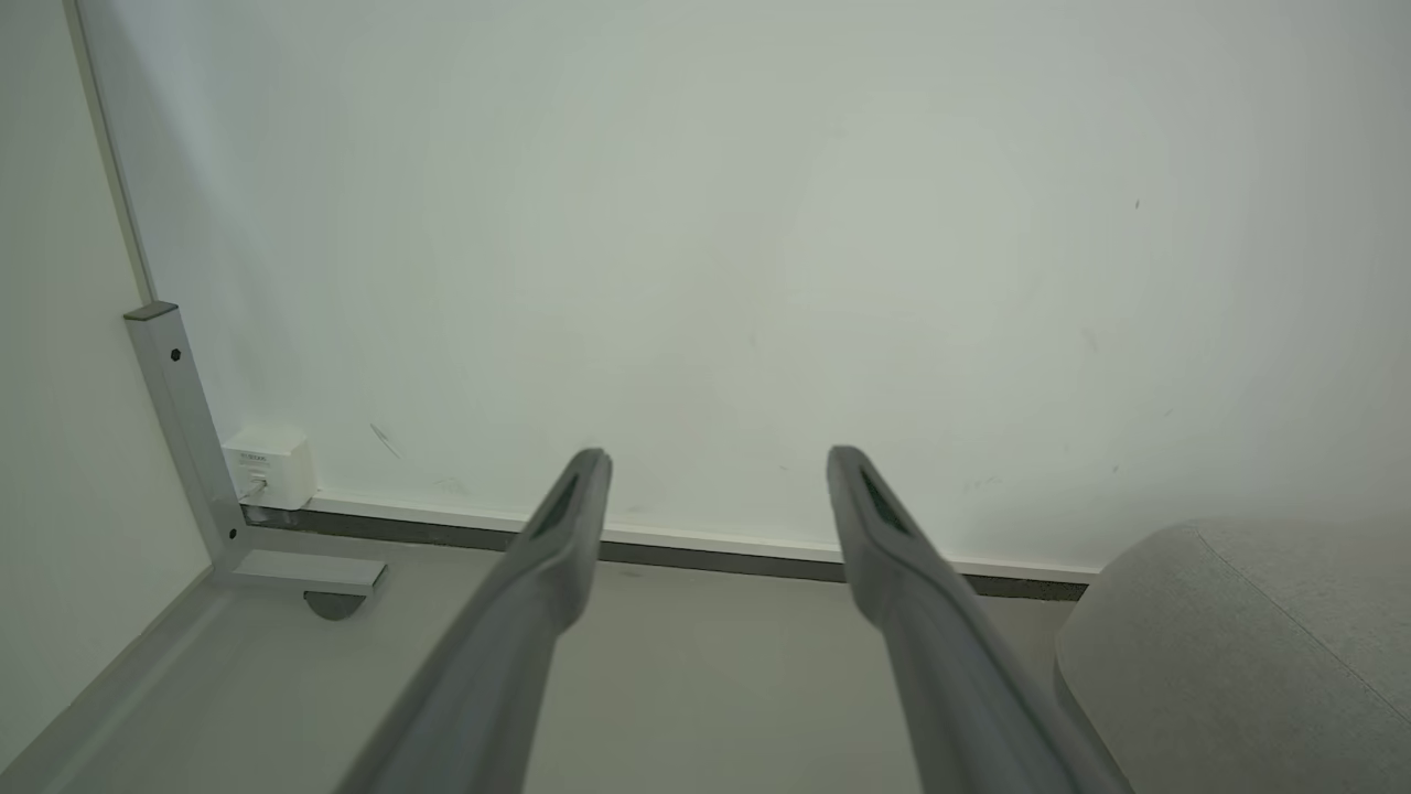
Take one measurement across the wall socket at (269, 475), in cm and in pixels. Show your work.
Real size ~ 10.7 cm
Edges: (269, 427), (269, 506)
Size in the image = 506 - 427 = 79 px
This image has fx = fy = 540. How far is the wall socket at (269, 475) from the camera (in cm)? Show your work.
Depth = focal length * real size / size in the image = 540 * 10.7 / 79 = 73.1 cm
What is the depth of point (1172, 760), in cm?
46.3
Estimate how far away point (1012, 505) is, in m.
0.795
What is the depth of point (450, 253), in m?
0.608
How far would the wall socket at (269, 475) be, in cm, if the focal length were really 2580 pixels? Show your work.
Depth = focal length * real size / size in the image = 2580 * 10.7 / 79 = 349.4 cm
